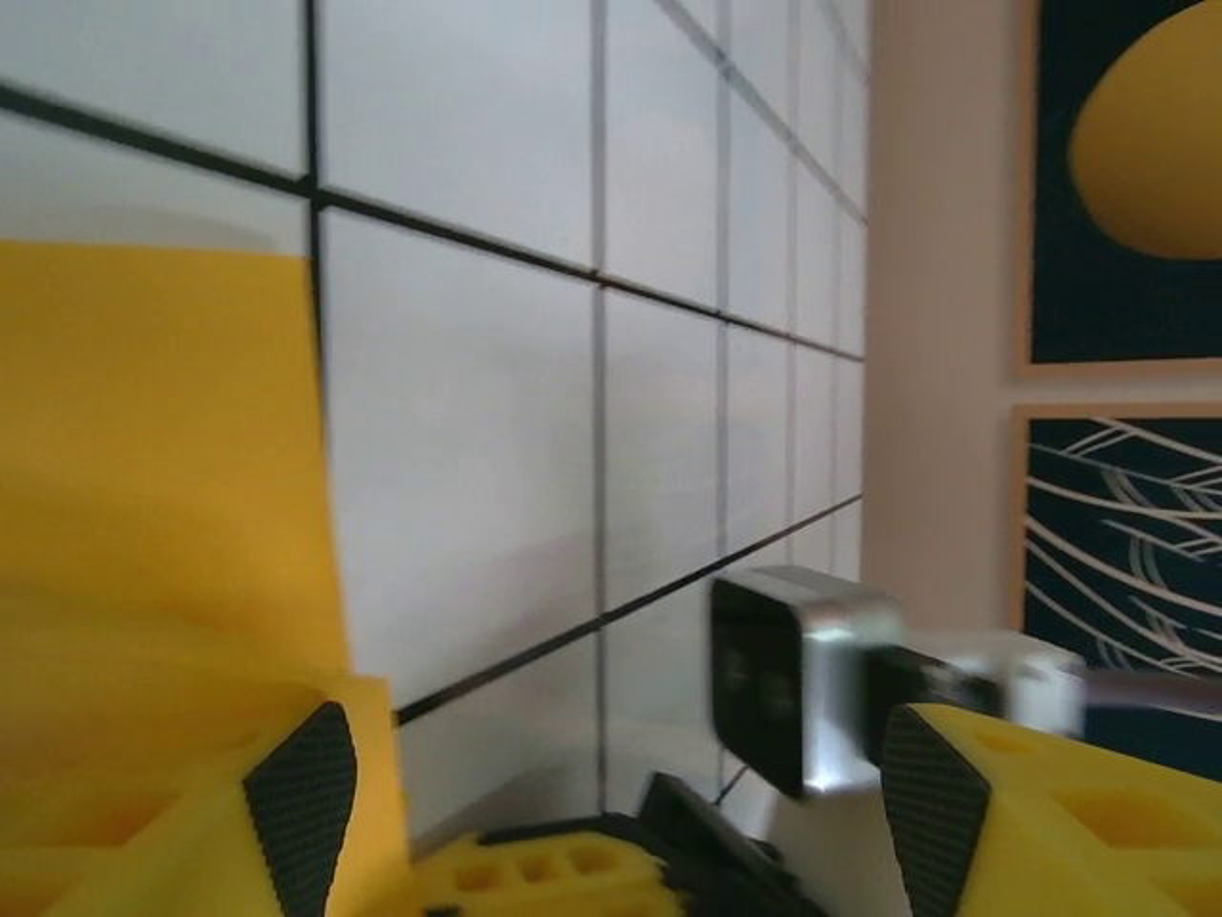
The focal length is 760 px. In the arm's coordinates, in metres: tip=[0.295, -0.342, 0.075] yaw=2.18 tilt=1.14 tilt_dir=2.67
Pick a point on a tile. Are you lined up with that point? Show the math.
Tile: pixel (461, 381)
Where the gripper would land if lowered vertically: (285, 670)
Gap right in the image ~ 0.049 m
Gap up in the image ~ 0.051 m
Image right, in the arm's axes = (cos(yaw), sin(yaw)) = (cos(2.18), sin(2.18)) = (-0.572, 0.820)
Image up, in the arm's axes = (-sin(yaw), cos(yaw)) = (-0.820, -0.572)
Move = gap right * image right + gap up * image up = 0.049 * (-0.572, 0.820) + 0.051 * (-0.820, -0.572) = (-0.070, 0.011) m
Goal = tip + move = (0.295, -0.342) + (-0.070, 0.011) = (0.225, -0.331) m
Distance to move = sqrt((-0.070)**2 + 0.011**2) = 0.071 m
Lined up (within 0.02 m)? 0.071 >= 0.02, so no
